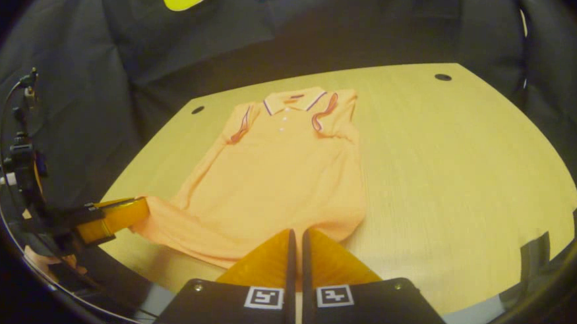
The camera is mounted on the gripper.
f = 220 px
estimated depth of the table at pixel (467,164): 254 mm
estimated depth of the shirt at pixel (276,178): 355 mm
point (186,194) ↔ the table at pixel (467,164) distance: 503 mm
depth of point (186,194): 363 mm
far object point (378,12) vs point (187,191): Point (378,12)
depth order point (444,162) vs point (235,178) - farther: Point (235,178)
Euclidean point (187,191)–the shirt at pixel (276,178): 178 mm
point (378,12)–point (372,161) distance: 536 mm
